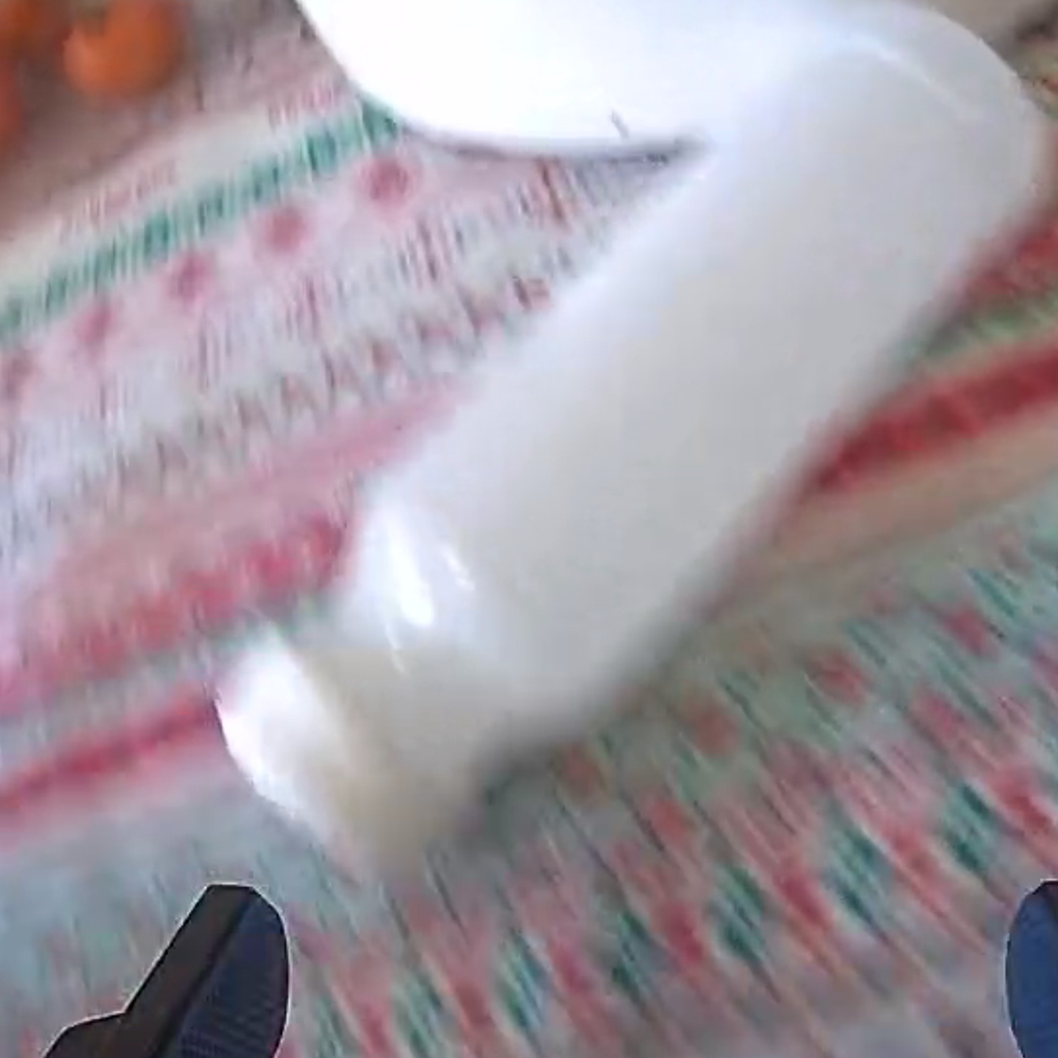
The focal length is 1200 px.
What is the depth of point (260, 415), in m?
0.251
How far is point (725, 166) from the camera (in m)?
0.180
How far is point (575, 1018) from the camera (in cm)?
17.3
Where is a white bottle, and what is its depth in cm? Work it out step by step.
Pixel: (529, 560)
Edges: (528, 329), (753, 540)
Apparent span = sqrt((753 - 528)**2 + (540 - 329)**2) = 308 px
True span ~ 4.7 cm
Depth = focal length * true span / apparent span = 1200 * 4.7 / 308 = 18.3 cm
